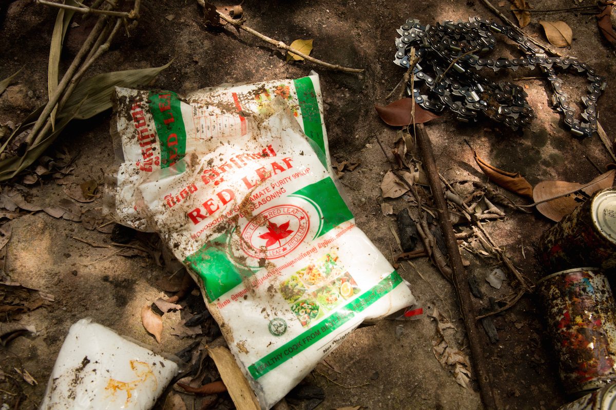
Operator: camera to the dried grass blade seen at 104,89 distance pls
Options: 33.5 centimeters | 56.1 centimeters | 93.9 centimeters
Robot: 33.5 centimeters
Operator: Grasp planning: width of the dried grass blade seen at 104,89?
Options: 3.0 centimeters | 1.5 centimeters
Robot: 3.0 centimeters
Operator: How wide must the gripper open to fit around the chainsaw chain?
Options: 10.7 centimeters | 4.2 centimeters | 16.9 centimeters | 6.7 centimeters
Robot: 10.7 centimeters
